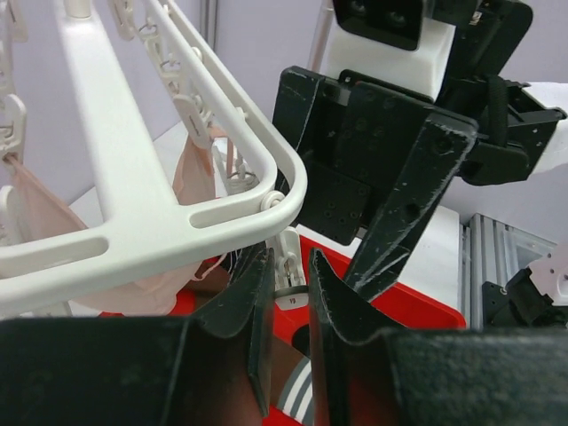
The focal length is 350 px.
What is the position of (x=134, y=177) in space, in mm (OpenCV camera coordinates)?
(-60, -14, 134)

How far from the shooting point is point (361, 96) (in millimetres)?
165

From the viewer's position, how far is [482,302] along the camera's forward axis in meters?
0.64

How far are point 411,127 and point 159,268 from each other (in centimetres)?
12.4

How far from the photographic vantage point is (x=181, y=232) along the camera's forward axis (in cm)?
11.9

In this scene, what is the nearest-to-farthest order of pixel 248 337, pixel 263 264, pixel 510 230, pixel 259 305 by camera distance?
pixel 248 337 → pixel 259 305 → pixel 263 264 → pixel 510 230

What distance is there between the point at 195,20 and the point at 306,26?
0.810 ft

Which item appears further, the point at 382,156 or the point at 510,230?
the point at 510,230

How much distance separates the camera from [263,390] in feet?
0.26

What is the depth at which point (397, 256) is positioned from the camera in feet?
0.63

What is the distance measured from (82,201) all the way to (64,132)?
134 millimetres

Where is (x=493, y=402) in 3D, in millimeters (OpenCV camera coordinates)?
(17, 16, 29)

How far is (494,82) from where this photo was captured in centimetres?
19.9

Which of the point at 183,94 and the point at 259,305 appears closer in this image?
the point at 259,305

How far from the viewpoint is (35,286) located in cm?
9.7

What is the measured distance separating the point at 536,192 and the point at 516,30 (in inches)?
26.79

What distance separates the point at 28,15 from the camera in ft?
1.39
